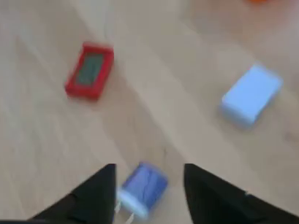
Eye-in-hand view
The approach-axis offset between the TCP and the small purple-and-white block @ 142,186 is 0.057 m.
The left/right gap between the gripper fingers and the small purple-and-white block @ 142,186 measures 0.001 m to the left.
